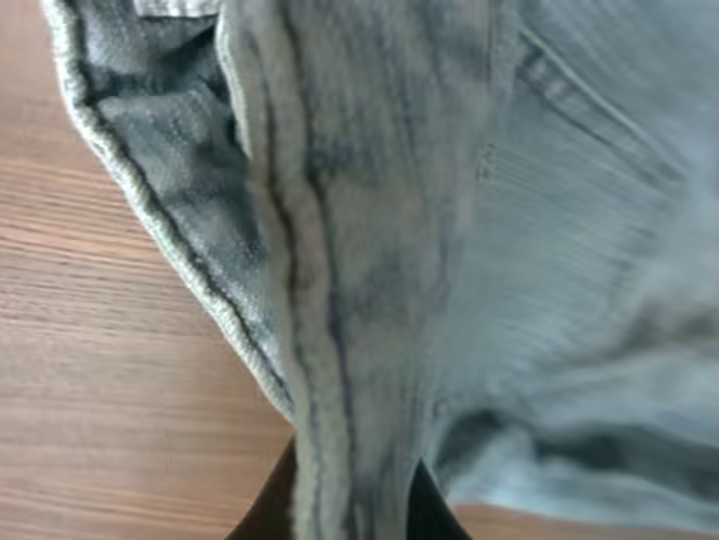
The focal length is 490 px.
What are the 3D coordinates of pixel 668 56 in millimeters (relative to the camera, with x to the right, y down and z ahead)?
(95, -66, 149)

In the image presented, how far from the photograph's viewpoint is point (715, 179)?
0.535 ft

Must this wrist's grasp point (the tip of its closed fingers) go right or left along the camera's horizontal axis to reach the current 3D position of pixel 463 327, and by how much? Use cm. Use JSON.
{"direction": "right", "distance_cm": 4.0}

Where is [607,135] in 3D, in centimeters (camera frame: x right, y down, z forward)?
(8.1, -4.4, 15.8)

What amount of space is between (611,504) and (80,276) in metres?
0.246

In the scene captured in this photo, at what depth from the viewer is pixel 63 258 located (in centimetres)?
18.4

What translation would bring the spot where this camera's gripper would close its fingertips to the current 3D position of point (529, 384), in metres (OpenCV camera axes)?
(0.068, 0.011, 0.095)

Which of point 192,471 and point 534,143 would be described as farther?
point 192,471

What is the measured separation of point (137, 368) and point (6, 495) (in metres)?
0.102

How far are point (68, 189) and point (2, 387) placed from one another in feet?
0.321

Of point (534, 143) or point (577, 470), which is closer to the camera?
point (534, 143)

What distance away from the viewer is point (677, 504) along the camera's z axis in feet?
0.702

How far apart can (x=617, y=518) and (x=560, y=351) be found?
0.320 feet

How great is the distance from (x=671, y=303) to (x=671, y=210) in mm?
35

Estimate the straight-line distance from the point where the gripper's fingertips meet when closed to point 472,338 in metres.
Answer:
0.099

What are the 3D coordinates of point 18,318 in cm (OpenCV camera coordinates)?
(-13.7, 2.0, 19.3)

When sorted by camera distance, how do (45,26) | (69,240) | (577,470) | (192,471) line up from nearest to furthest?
(45,26), (69,240), (577,470), (192,471)

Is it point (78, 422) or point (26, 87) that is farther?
point (78, 422)

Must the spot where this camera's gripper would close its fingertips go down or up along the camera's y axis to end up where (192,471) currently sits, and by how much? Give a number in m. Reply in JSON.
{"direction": "down", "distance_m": 0.064}

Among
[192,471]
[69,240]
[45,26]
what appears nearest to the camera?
[45,26]

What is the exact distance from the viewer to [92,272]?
188mm

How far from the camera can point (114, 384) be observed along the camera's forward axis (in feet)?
0.689

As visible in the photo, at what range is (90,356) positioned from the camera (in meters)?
0.203

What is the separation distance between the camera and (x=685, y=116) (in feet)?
0.511

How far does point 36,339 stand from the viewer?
197 millimetres

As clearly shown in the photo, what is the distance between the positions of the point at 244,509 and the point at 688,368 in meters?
0.213

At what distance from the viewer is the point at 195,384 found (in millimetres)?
214
